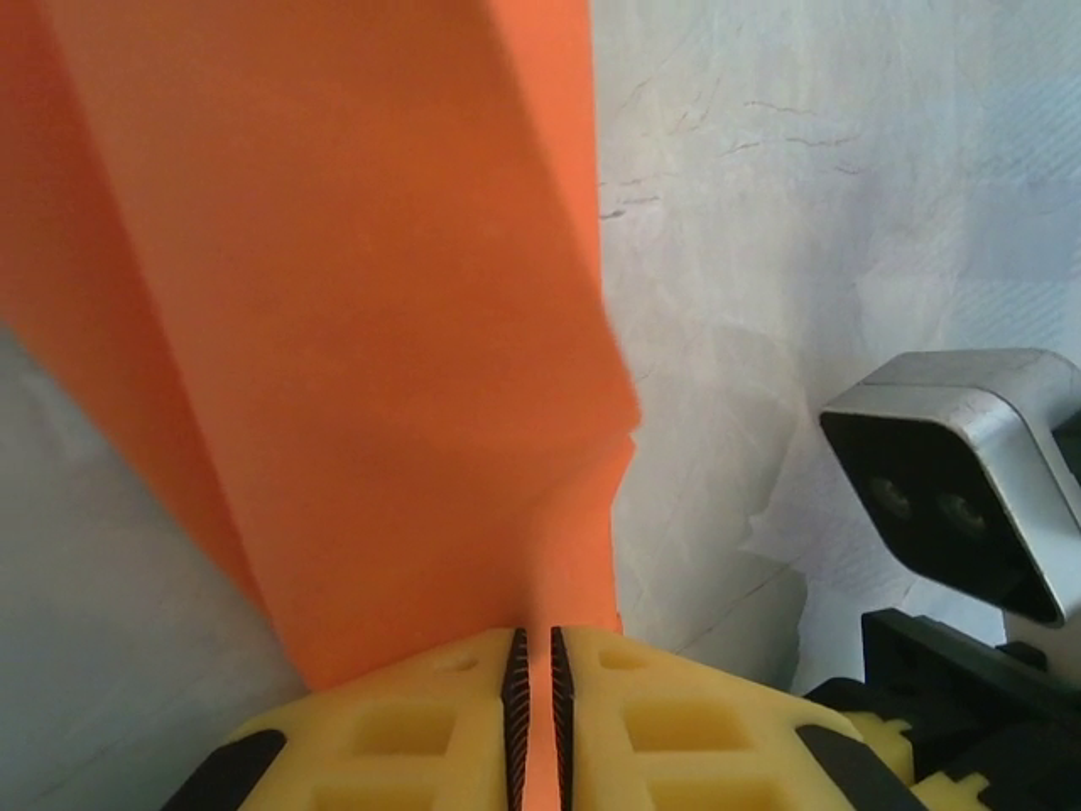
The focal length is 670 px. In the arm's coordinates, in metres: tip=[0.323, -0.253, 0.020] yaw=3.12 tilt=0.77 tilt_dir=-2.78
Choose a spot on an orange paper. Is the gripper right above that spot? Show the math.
Orange paper: at (338, 338)
Spot straight below the gripper: (531, 655)
Error right in the image ≈ -0.026 m
Error up in the image ≈ 0.046 m
Image right, in the arm's axes = (cos(yaw), sin(yaw)) = (cos(3.12), sin(3.12)) = (-1.000, 0.022)
Image up, in the arm's axes = (-sin(yaw), cos(yaw)) = (-0.022, -1.000)
Move = error right · image right + error up · image up = -0.026 · (-1.000, 0.022) + 0.046 · (-0.022, -1.000) = (0.025, -0.047) m
Target = tip + move = (0.323, -0.253) + (0.025, -0.047) = (0.348, -0.300) m
Length of the move = √(0.025² + (-0.047)²) = 0.053 m
Lined up (within 0.02 m)? 0.053 ≥ 0.02, so no
